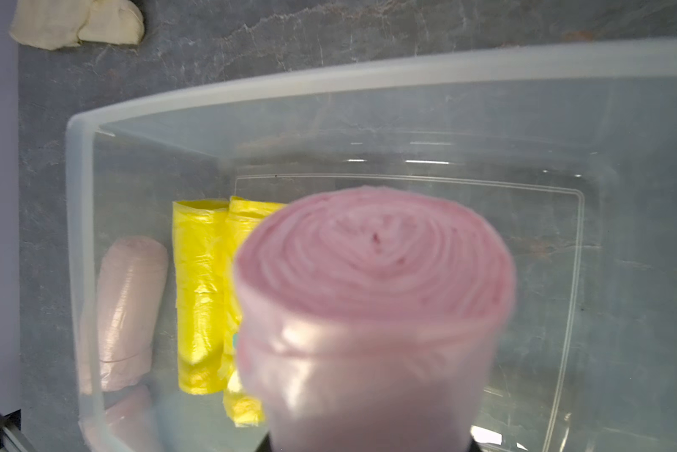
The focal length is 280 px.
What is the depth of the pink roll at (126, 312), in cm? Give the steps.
Actual size ~ 14.0 cm
Opposite edges: (113, 390), (139, 236)
Apparent size = sqrt((139 - 113)**2 + (390 - 236)**2) = 156 px
Distance from the camera = focal length * actual size / apparent size = 280 * 14.0 / 156 = 25.1 cm
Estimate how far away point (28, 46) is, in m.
0.345
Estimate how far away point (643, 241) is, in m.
0.137
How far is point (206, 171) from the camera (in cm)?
24.4
